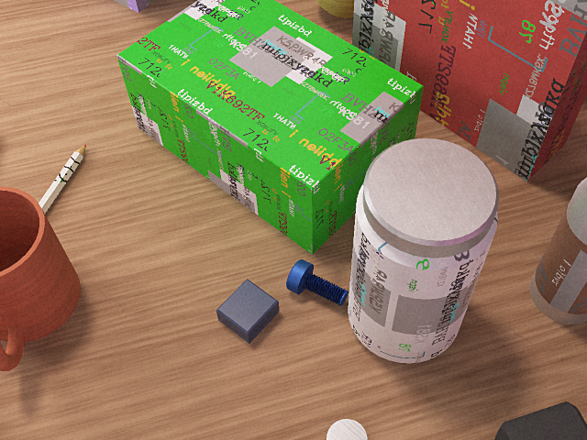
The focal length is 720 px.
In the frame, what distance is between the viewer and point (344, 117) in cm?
48.1

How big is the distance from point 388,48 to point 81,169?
0.26 m

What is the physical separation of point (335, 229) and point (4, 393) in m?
0.24

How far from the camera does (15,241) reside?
0.50m

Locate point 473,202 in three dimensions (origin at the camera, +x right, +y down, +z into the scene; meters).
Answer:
(0.091, -0.009, 0.360)

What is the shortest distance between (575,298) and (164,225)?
11.38 inches

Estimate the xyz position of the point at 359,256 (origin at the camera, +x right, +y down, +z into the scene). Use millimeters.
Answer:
(37, 20, 396)

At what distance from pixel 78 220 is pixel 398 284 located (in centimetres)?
26.6

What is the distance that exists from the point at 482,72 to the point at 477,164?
16.0 centimetres

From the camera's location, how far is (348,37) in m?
0.64

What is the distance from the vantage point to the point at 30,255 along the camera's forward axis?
0.42 metres

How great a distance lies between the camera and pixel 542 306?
0.48m

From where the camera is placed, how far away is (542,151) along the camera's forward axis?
52.3 cm

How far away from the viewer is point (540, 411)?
41.1 cm

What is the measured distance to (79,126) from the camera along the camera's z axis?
58.8 centimetres

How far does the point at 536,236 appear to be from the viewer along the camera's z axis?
517 mm

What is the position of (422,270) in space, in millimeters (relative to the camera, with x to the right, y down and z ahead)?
(66, 26, 362)
